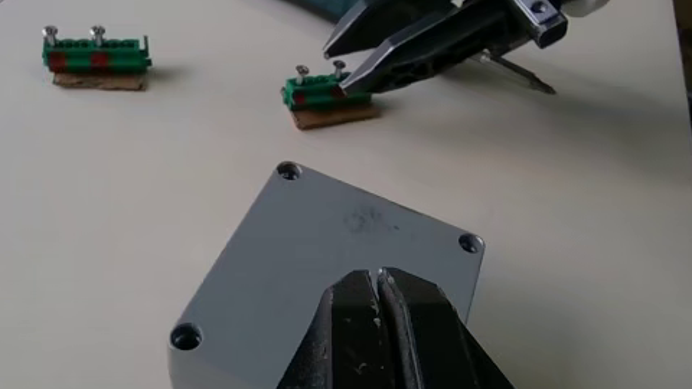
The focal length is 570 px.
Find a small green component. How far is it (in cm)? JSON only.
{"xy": [320, 92], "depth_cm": 27.5}
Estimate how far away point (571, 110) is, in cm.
30.9
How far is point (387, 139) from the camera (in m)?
0.28
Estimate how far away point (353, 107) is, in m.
0.29
